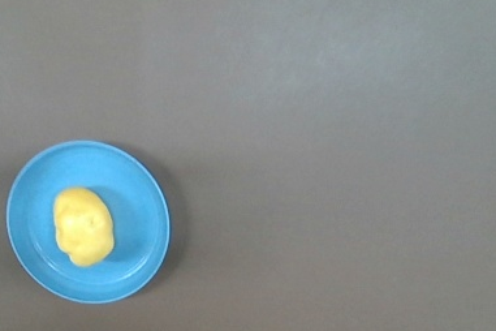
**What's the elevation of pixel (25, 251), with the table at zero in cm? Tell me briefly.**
Pixel (25, 251) is 1.6 centimeters above the table.

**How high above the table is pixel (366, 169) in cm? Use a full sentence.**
Relative to the table, the height of pixel (366, 169) is 0.0 centimeters.

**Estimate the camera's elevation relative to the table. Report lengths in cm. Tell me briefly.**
The lens's height over the table is 58.4 centimeters.

